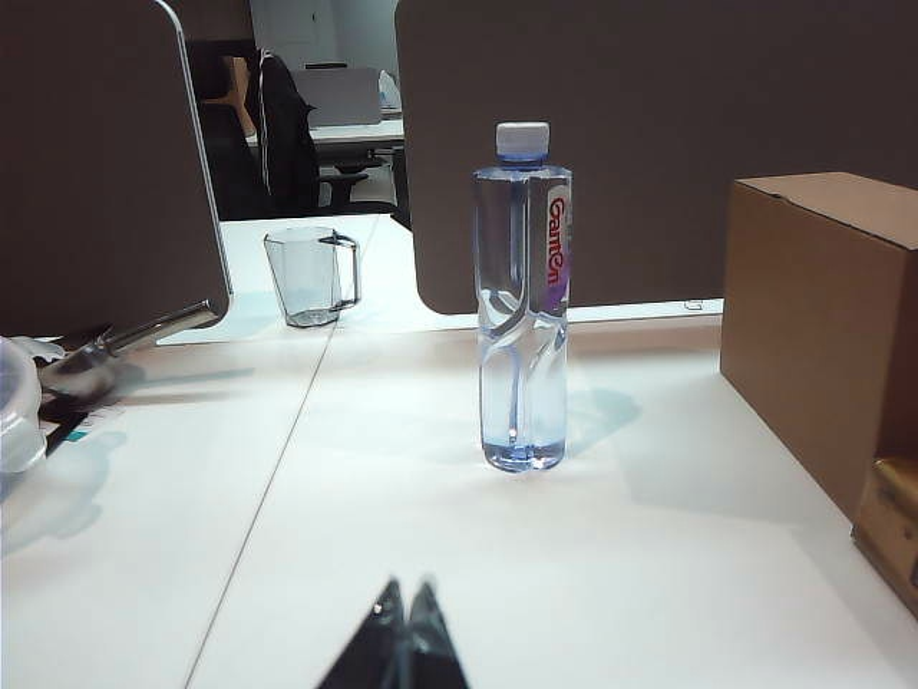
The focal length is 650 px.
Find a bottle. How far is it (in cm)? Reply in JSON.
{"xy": [521, 194], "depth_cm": 39.1}
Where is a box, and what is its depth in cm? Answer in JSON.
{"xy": [821, 307], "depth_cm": 41.4}
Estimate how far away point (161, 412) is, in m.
0.58
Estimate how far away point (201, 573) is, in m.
0.38
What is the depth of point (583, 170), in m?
0.67
